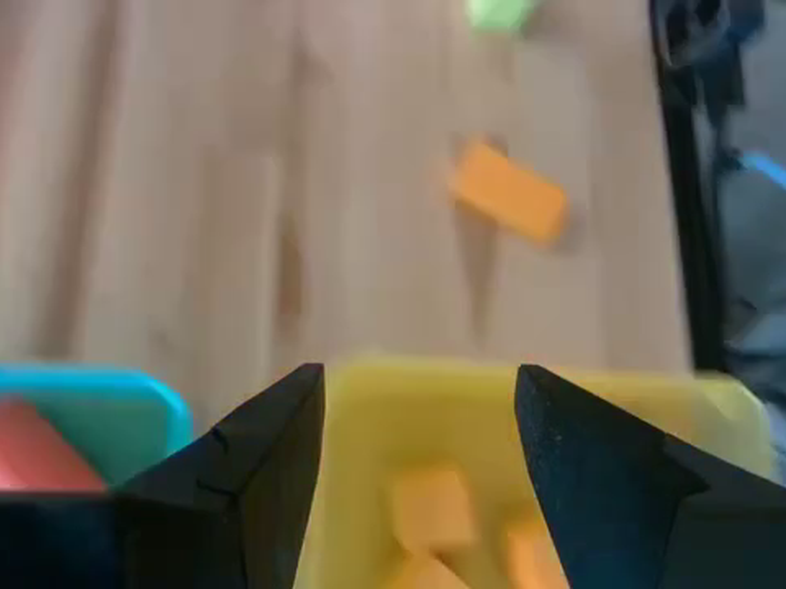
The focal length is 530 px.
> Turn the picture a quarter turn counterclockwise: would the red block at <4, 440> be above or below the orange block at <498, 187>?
below
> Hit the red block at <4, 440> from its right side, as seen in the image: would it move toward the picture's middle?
no
